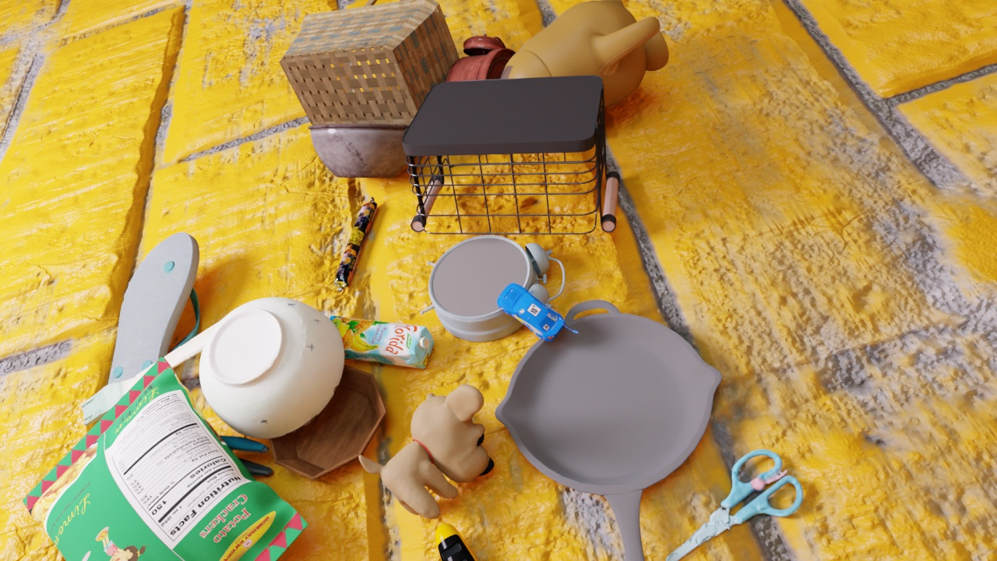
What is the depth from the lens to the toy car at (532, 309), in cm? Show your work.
Edge pixels: (508, 284), (574, 333)
Real size across the view: about 8.2 cm
Apparent size = sqrt((574 - 508)^2 + (333 - 284)^2) = 82 px
Focal length: about 710 px
Depth = focal length * real size / apparent size = 710 * 8.2 / 82 = 71.0 cm
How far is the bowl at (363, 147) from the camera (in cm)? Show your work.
Edge pixels: (315, 149), (403, 149)
Real size across the view: about 11.9 cm
Apparent size = 403 - 315 = 88 px
Depth = focal length * real size / apparent size = 710 * 11.9 / 88 = 96.0 cm
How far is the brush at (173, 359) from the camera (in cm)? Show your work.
Edge pixels: (82, 415), (217, 326)
Real size across the view: about 18.4 cm
Apparent size = sqrt((217 - 82)^2 + (415 - 326)^2) = 162 px
Depth = focal length * real size / apparent size = 710 * 18.4 / 162 = 80.6 cm
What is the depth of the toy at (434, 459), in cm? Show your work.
Edge pixels: (383, 485), (483, 396)
Real size across the view: about 12.5 cm
Apparent size = sqrt((483 - 383)^2 + (485 - 396)^2) = 134 px
Depth = focal length * real size / apparent size = 710 * 12.5 / 134 = 66.2 cm
